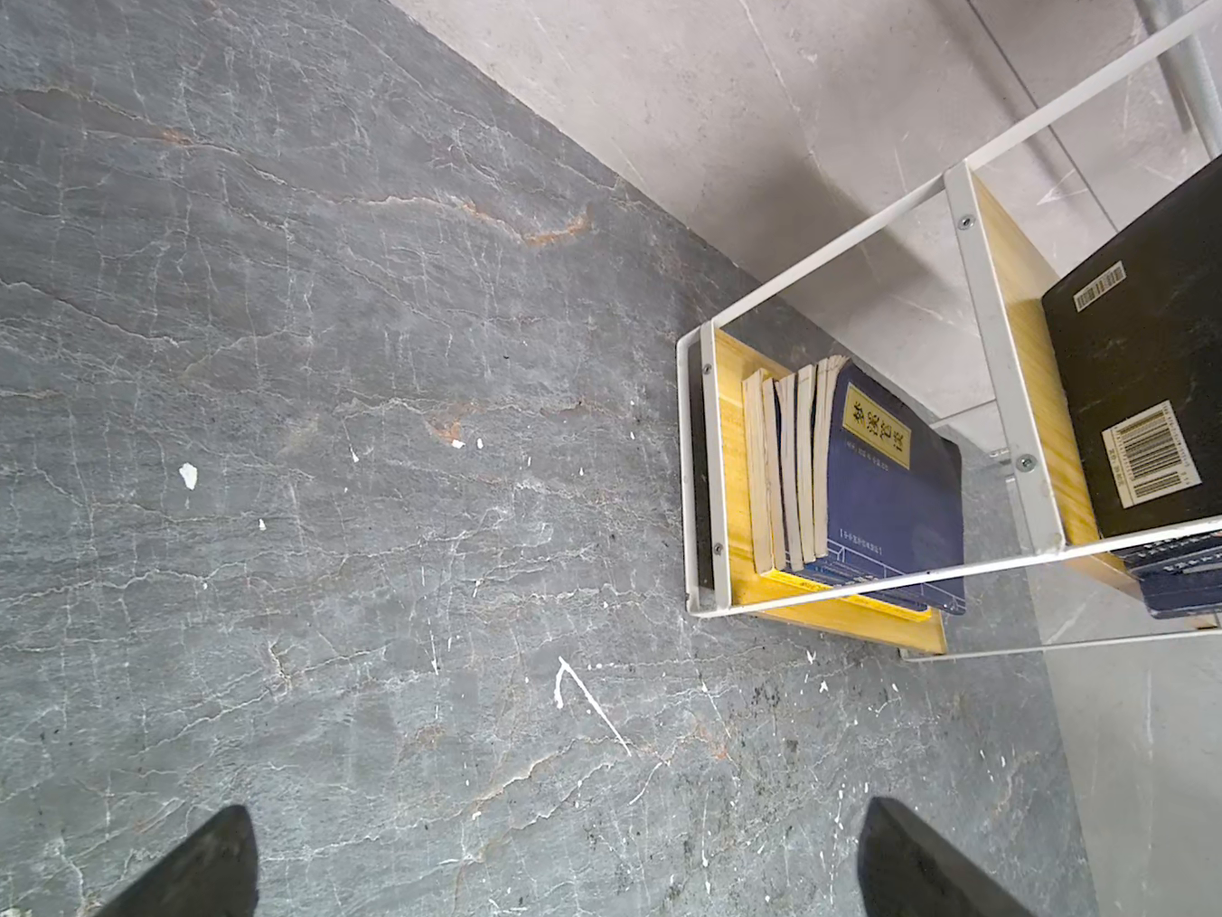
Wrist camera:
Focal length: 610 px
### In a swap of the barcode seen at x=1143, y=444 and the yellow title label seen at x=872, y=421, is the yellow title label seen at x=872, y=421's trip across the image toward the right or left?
Right

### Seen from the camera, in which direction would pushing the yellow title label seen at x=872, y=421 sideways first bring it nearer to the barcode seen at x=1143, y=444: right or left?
Right

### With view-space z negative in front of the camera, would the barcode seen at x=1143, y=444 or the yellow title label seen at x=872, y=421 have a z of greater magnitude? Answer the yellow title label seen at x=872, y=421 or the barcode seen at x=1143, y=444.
The yellow title label

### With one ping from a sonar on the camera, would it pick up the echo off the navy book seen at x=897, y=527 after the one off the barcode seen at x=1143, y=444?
Yes

